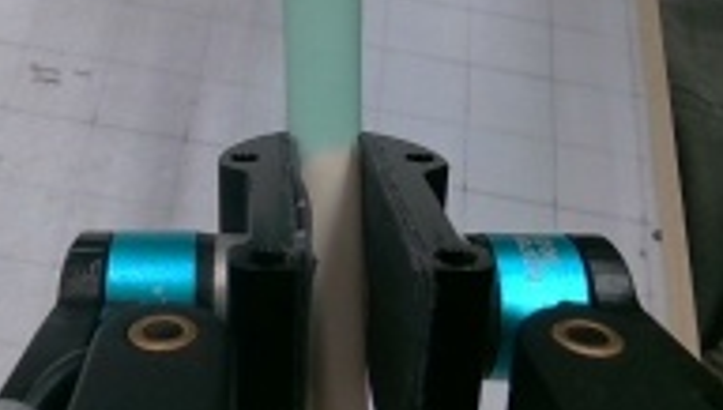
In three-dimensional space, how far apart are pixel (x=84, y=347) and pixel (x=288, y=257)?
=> About 2.0 cm
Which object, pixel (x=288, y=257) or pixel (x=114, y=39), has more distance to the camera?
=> Pixel (x=114, y=39)
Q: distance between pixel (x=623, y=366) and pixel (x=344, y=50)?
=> About 4.7 cm
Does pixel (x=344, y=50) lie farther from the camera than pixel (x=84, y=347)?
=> Yes
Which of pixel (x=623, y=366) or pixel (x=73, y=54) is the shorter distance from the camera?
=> Pixel (x=623, y=366)
